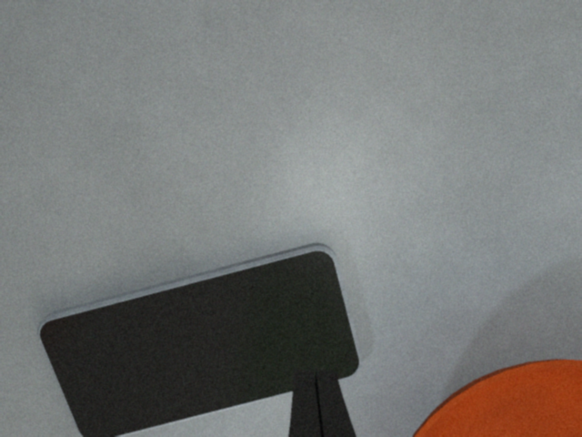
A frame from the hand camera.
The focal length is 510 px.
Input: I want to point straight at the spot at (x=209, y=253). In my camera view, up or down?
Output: up
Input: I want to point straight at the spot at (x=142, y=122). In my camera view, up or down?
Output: up
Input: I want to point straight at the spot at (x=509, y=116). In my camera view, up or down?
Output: up
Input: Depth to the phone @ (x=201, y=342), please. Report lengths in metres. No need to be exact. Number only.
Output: 0.25
